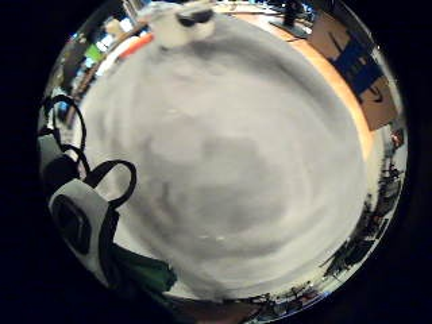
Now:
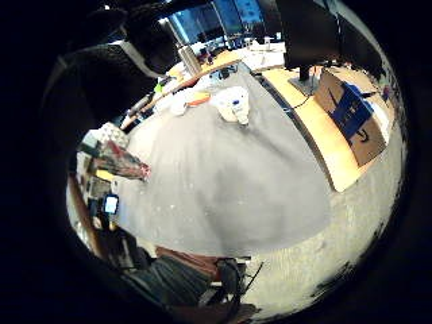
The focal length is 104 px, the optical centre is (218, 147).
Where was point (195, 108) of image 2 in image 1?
[128, 58]
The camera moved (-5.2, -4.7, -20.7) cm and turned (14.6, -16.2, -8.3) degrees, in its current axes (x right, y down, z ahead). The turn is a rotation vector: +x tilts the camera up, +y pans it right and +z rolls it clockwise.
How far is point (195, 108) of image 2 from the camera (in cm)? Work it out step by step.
Same point in image 1: (128, 58)
Lens distortion: too large to triangulate
Estimated depth ≈ 52.8 cm
